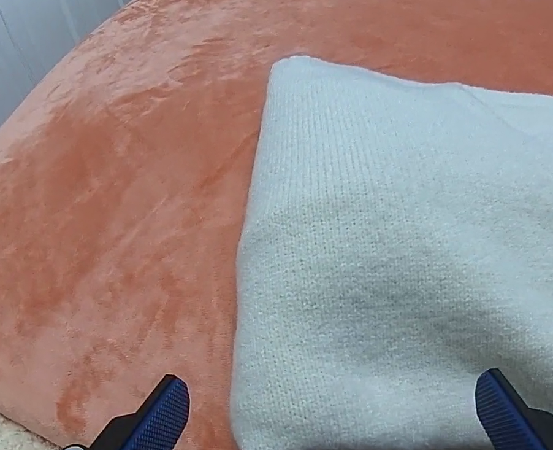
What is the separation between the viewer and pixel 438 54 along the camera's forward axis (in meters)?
0.385

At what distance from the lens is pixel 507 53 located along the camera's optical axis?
0.391 metres

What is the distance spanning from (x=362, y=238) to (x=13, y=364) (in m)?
0.239

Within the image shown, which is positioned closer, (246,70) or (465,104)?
(465,104)

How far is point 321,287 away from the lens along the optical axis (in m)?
0.133

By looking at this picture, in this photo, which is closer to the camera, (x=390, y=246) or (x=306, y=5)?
(x=390, y=246)

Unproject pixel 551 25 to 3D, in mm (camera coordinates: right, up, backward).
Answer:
(476, 390, -484)

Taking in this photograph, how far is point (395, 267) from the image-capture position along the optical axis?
0.132m

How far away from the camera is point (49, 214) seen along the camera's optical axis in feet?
0.924

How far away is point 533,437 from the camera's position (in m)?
0.061

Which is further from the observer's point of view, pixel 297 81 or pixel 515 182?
pixel 297 81

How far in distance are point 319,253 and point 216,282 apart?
10.0cm

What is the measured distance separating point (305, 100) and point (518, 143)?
0.120 m

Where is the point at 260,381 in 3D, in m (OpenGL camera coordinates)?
(-0.006, -0.053, -0.123)

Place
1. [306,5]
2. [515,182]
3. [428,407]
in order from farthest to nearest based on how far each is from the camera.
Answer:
[306,5] > [515,182] > [428,407]

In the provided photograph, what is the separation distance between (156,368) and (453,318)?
155mm

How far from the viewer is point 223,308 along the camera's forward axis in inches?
8.25

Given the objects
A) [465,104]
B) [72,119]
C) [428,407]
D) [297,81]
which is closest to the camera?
[428,407]

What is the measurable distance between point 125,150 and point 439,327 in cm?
29.7

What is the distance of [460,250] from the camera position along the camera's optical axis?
13.2cm

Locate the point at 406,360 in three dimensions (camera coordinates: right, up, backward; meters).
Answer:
(0.047, -0.049, -0.126)

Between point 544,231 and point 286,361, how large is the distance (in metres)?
0.125

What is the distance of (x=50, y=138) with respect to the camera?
1.190 feet
